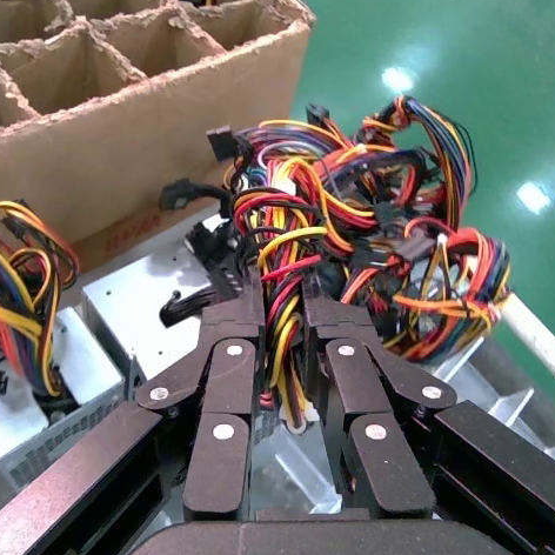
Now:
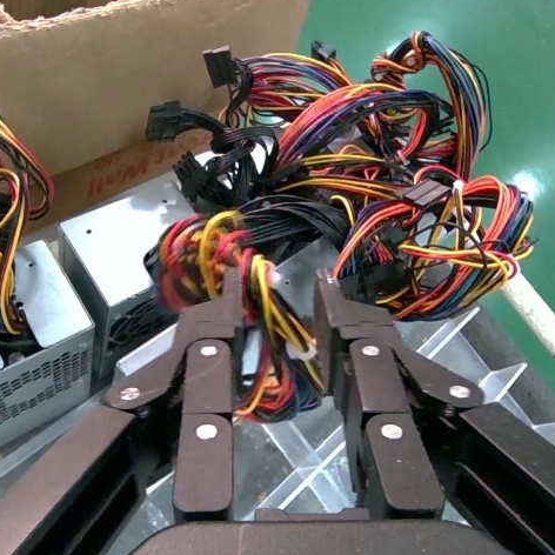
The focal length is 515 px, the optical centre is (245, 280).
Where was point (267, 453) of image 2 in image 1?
[288, 491]
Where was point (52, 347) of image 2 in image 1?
[89, 403]
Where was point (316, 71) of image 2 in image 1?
[311, 135]
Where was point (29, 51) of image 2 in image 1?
[52, 141]
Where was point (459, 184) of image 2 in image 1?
[443, 238]
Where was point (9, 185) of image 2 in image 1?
[39, 262]
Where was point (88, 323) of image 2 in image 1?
[118, 379]
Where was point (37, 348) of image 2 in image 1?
[75, 406]
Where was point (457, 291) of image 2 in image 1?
[449, 337]
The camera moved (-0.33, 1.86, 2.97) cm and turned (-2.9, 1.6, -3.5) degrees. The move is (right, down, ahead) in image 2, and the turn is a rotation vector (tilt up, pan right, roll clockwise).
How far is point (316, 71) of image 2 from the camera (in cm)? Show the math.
Match in image 1: (311, 135)
Lens distortion: small
With the camera's turn undone = (311, 135) rotated by (2.9, -1.6, 3.5) degrees = (307, 111)
Parallax in y = 111 − 71 = 40 px
Pixels from centre = 111 − 280 = -169 px
Depth = (focal length × move down − pixels from centre × move ahead) / parallax = (515 × 1.86 − (-169) × 2.97) / 40 = (957.9 − (-501.93)) / 40 = 1459.83 / 40 = 36.5 cm
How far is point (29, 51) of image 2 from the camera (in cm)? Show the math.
Match in image 1: (52, 141)
Lens distortion: small
With the camera's turn undone = (52, 141) rotated by (2.9, -1.6, 3.5) degrees = (42, 99)
Parallax in y = 99 − 51 = 48 px
Pixels from centre = 99 − 280 = -181 px
Depth = (focal length × move down − pixels from centre × move ahead) / parallax = (515 × 1.86 − (-181) × 2.97) / 48 = (957.9 − (-537.57)) / 48 = 1495.47 / 48 = 31.2 cm
